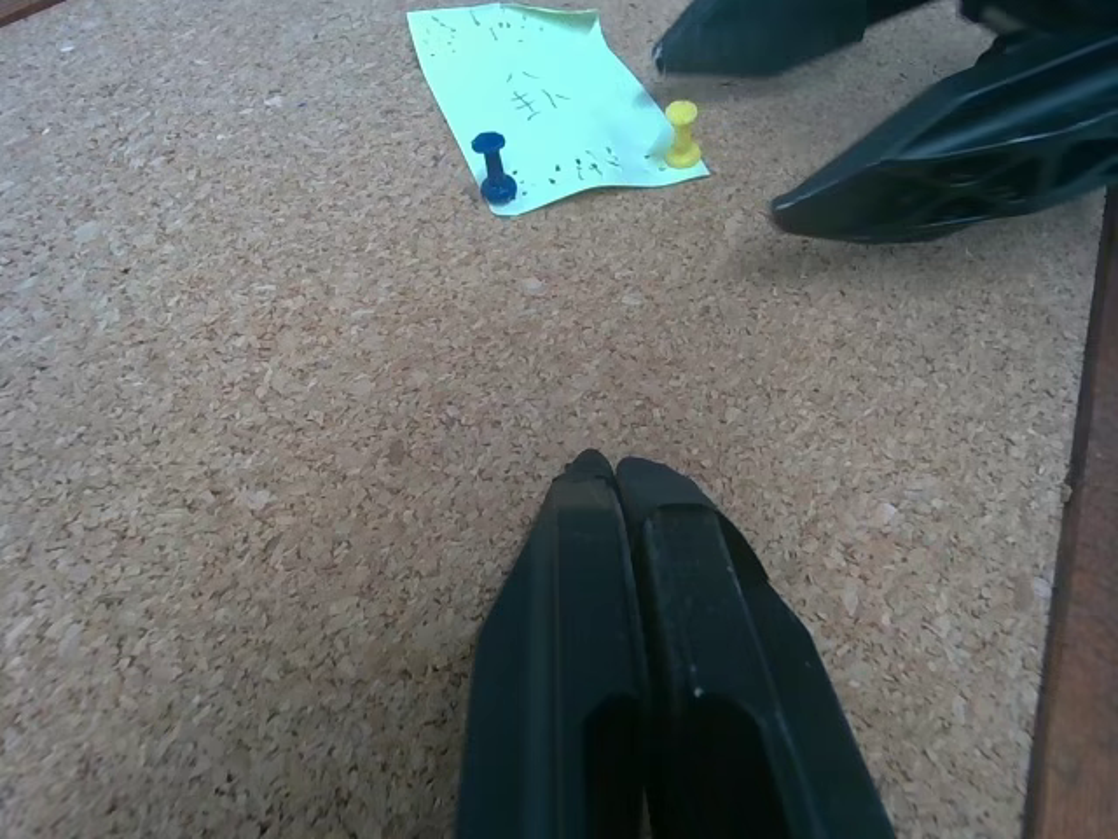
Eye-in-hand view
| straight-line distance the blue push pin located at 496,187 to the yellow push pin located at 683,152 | 0.043 meters |
